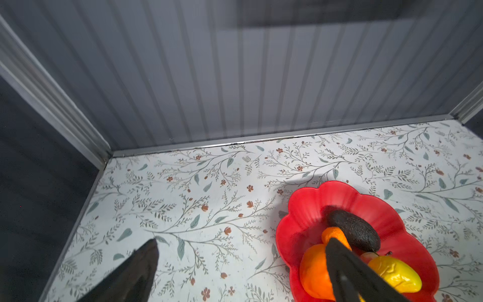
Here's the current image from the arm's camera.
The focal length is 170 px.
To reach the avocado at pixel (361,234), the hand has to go right.
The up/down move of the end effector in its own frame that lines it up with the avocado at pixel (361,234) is 178 mm down.
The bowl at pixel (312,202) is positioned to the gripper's right.
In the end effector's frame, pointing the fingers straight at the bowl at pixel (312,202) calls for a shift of 157 mm right and 170 mm down.
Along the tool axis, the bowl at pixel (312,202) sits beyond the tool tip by 217 mm.
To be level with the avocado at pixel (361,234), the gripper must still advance 148 mm.
